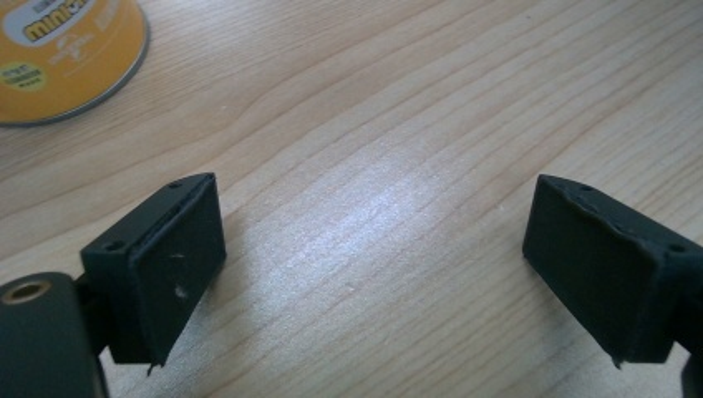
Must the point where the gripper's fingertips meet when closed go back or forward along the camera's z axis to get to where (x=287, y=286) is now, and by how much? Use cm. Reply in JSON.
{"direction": "back", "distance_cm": 1.8}

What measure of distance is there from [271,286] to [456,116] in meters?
0.078

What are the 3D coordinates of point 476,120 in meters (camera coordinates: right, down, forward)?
(0.042, -0.026, 0.117)

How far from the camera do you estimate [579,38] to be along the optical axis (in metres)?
0.133

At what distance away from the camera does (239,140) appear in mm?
112

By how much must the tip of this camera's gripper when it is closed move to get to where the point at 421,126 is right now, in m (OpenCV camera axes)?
(0.013, -0.030, 0.003)

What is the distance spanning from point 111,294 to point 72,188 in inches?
2.61

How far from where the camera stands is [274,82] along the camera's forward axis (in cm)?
12.2

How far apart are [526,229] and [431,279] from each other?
1.13 inches

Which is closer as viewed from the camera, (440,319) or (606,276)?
(606,276)

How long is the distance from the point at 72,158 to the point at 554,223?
0.437 feet

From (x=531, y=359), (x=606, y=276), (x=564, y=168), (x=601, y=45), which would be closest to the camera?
(x=606, y=276)

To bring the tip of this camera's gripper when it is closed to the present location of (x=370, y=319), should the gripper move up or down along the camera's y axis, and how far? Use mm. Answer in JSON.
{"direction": "down", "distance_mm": 24}

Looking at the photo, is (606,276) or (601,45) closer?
(606,276)

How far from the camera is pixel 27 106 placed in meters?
0.106

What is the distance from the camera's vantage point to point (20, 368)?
1.68 inches

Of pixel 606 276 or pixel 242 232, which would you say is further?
pixel 242 232

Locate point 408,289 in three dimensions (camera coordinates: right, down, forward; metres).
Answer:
(0.016, 0.024, 0.094)

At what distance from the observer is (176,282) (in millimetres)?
68

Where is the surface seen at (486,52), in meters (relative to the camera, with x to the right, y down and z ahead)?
(0.050, -0.053, 0.130)

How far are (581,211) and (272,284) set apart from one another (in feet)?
0.237

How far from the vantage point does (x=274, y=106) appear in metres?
0.118

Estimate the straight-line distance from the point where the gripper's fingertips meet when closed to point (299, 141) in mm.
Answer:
36

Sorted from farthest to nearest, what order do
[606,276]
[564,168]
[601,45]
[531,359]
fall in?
[601,45] > [564,168] > [531,359] > [606,276]

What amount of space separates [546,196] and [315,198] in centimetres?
5.9

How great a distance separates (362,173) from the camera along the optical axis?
0.355 feet

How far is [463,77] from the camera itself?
12.5 cm
